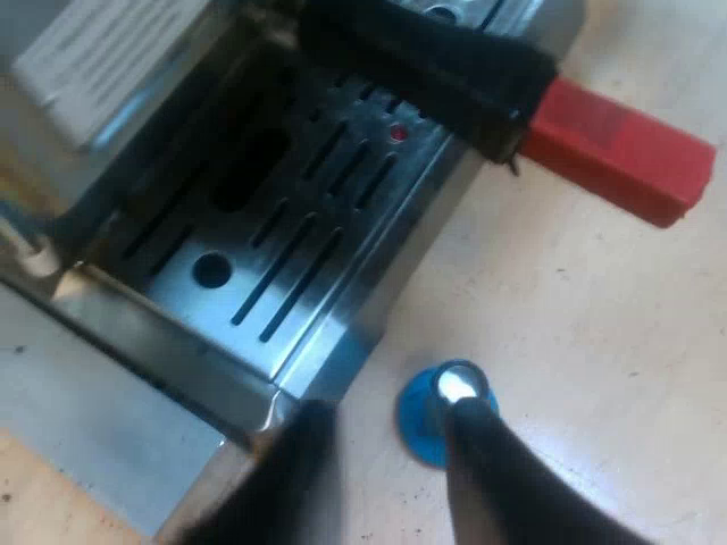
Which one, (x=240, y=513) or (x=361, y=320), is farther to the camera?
(x=361, y=320)

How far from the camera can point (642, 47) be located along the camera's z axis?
1.392 ft

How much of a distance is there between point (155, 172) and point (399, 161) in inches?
4.72

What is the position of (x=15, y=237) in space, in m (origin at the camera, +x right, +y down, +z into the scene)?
(-0.142, -0.021, 0.276)

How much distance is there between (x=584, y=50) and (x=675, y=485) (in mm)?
259

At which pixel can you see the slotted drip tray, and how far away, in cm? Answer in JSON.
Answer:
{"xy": [284, 261], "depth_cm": 32.1}

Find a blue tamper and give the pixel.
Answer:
(437, 414)

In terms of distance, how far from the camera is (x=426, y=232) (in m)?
0.347

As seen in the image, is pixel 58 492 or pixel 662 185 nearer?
pixel 662 185

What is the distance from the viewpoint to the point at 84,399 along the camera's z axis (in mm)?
304

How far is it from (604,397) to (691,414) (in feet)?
0.134

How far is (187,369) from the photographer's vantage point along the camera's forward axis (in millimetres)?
305

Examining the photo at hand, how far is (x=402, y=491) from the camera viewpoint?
332 mm

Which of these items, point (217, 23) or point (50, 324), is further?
point (50, 324)

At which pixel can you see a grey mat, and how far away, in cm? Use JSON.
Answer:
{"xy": [102, 433], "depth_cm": 29.8}

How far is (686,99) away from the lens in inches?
16.07

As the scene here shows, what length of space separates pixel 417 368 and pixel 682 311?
14.1cm

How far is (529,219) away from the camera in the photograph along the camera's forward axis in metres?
0.386

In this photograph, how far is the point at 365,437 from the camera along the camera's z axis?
1.123 ft

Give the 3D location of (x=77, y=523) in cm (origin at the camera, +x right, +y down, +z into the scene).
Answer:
(-14.2, 11.3, 33.4)
